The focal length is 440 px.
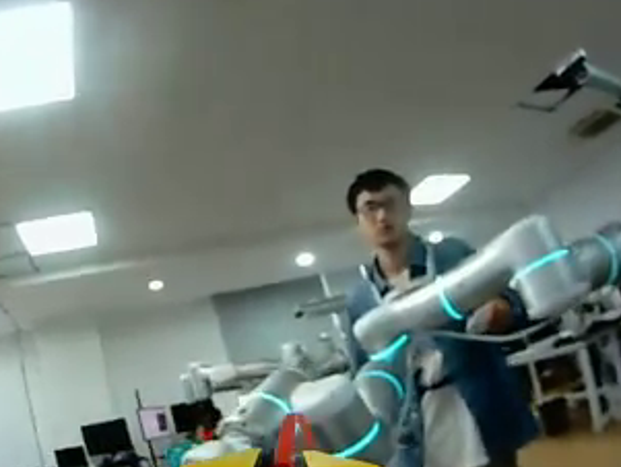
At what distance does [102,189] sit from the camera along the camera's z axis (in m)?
2.696

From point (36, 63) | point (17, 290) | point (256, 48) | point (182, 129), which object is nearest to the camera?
point (36, 63)

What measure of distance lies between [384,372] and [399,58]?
2097 millimetres

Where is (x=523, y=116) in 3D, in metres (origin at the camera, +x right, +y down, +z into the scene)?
(1.940, -1.087, 3.567)

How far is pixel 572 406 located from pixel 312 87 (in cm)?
367.6

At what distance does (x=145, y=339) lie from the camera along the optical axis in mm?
5017

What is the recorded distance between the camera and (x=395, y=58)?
2395 mm

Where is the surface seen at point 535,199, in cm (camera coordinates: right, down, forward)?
(339.7, -55.9, 598.7)

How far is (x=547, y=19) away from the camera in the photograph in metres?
2.265

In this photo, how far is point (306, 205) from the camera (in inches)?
164.64

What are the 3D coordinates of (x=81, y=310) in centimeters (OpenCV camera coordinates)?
(-266.0, 87.1, 453.3)

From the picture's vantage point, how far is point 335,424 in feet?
1.895

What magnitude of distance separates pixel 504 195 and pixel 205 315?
4457mm

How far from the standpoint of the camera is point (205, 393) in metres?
2.142

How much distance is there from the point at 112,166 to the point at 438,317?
90.10 inches

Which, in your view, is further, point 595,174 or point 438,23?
point 595,174

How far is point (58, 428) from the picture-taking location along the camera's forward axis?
422.6 centimetres

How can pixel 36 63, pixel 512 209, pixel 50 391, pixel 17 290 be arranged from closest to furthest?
pixel 36 63, pixel 17 290, pixel 50 391, pixel 512 209

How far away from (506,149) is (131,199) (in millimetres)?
3678

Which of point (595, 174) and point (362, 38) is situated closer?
point (362, 38)

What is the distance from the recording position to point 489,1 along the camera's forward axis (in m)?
2.031

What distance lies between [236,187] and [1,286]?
2.350m

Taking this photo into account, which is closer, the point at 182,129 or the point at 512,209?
the point at 182,129
